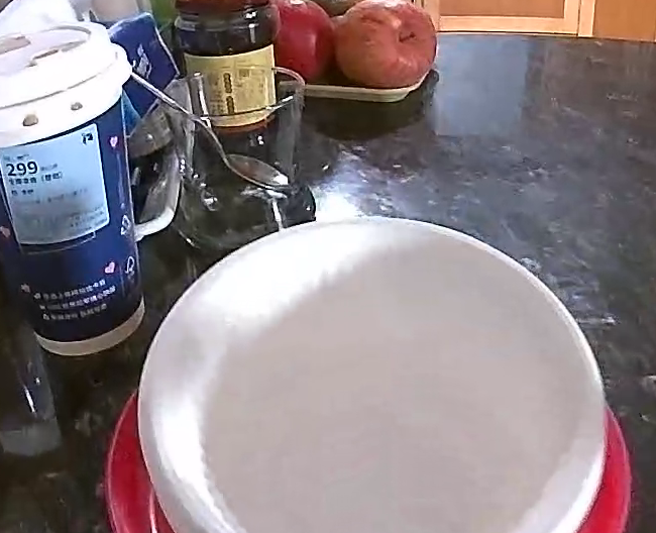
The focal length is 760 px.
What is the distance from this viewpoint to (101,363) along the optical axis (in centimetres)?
35.3

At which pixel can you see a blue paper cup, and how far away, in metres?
[53, 181], 0.299 metres

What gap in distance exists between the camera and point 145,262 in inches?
16.72

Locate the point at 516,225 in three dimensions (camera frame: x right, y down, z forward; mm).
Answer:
(113, -26, 444)

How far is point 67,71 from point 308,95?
358 mm

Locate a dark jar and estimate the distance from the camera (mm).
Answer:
[225, 39], 454 mm

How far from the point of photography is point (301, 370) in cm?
23.3

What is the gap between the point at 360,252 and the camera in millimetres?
248

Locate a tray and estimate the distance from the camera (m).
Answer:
(366, 94), 0.599 m

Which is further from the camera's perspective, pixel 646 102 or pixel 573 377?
pixel 646 102

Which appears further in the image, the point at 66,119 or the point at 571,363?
the point at 66,119

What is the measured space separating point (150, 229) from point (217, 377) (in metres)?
0.210

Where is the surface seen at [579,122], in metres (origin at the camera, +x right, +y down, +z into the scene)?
(0.201, -0.120, 0.577)

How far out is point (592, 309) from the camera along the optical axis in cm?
37.4

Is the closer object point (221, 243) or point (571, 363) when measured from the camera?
point (571, 363)

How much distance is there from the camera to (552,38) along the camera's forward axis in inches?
30.20

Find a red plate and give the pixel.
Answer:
[614, 494]

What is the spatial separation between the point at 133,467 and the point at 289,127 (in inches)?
9.32

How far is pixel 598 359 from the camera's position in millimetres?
342

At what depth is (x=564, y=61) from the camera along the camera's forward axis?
2.304ft

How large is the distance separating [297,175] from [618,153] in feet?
0.811

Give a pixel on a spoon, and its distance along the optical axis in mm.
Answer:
(240, 161), 440 mm
